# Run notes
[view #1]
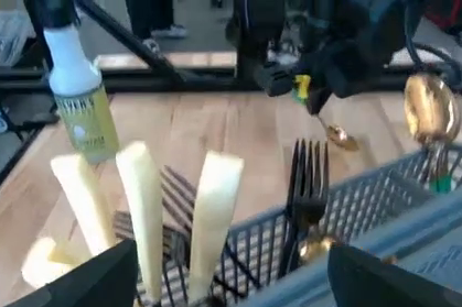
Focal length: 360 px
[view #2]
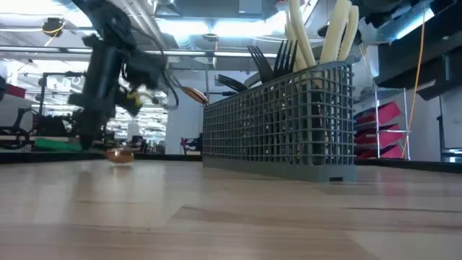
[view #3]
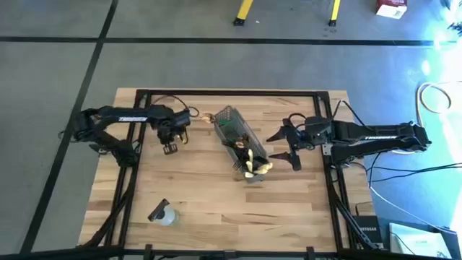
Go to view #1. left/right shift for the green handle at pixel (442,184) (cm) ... right by 19.9
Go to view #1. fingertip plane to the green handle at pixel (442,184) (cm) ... 19.9
